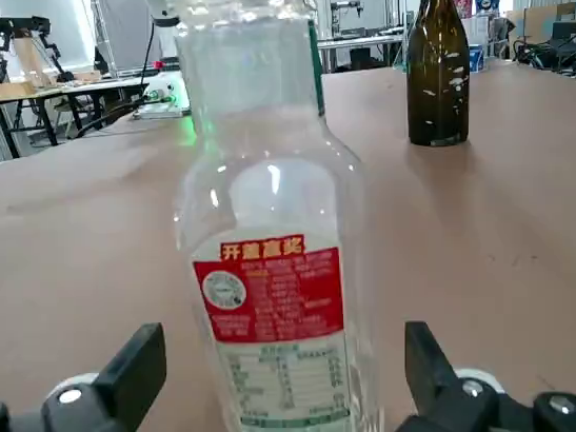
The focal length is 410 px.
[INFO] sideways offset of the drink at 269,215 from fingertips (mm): left: 2
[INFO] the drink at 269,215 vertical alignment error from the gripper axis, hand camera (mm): up: 51
